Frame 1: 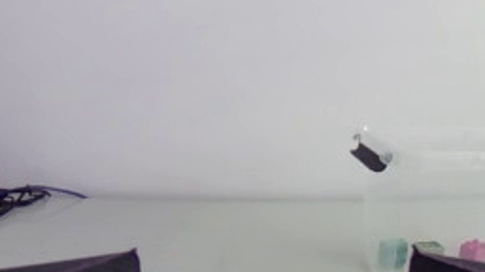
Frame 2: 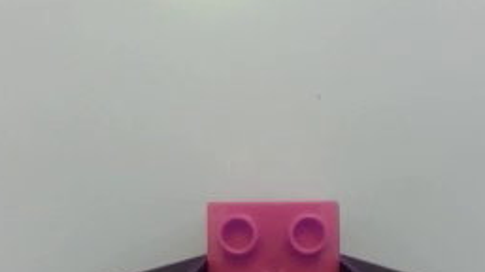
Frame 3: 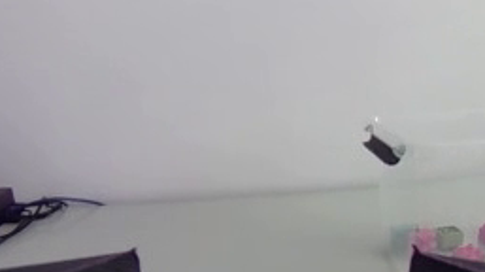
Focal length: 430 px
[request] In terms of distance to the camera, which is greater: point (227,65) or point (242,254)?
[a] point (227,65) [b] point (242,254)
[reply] a
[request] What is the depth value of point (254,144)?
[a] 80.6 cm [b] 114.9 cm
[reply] a
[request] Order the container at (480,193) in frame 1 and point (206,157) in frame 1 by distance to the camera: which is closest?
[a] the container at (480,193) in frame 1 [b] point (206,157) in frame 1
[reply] a
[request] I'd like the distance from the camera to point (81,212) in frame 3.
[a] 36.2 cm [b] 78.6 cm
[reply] b
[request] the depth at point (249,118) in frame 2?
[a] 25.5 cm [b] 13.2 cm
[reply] b
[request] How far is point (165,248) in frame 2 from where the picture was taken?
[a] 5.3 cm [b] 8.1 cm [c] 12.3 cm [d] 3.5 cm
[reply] c
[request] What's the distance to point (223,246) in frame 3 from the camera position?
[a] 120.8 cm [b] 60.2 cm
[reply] b
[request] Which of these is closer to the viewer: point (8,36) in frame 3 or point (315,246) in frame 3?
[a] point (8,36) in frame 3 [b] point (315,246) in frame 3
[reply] b
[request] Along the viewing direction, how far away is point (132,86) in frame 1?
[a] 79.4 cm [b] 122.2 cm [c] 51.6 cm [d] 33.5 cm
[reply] a
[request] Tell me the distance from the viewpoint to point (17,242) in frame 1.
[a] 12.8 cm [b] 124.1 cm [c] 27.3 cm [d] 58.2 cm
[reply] d
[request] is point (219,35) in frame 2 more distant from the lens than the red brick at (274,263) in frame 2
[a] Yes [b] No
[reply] a
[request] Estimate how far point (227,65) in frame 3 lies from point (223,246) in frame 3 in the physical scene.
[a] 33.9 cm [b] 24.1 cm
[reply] a
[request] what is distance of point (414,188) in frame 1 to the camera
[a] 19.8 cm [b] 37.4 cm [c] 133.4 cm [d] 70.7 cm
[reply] b
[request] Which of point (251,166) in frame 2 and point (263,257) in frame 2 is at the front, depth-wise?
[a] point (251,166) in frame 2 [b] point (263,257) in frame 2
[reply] b
